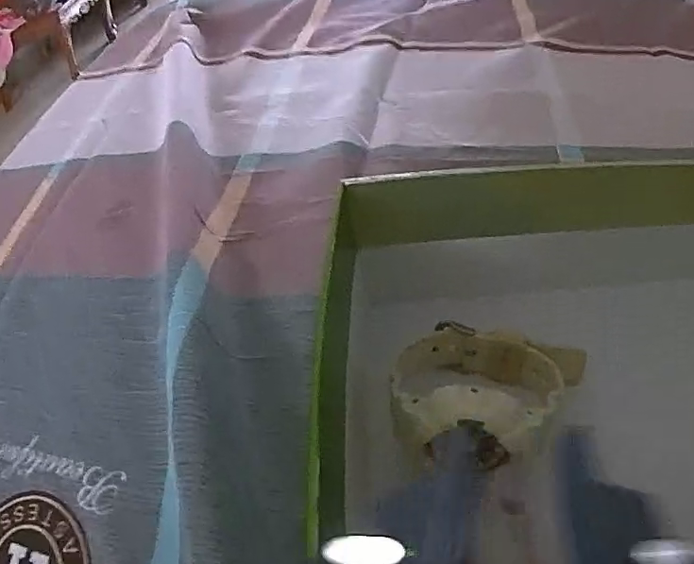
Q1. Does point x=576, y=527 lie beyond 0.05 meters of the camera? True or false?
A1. True.

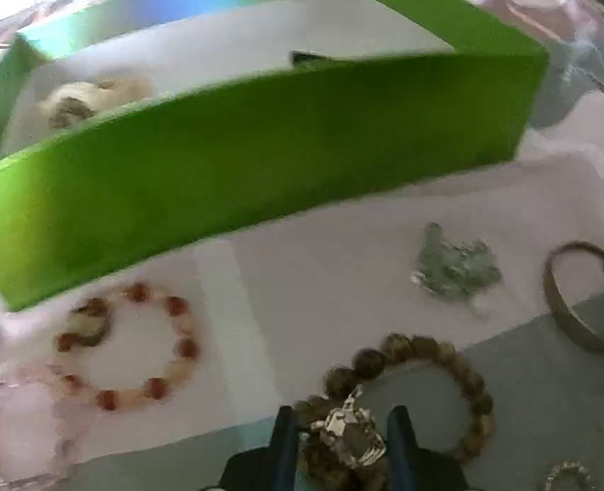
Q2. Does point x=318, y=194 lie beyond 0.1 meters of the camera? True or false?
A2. True.

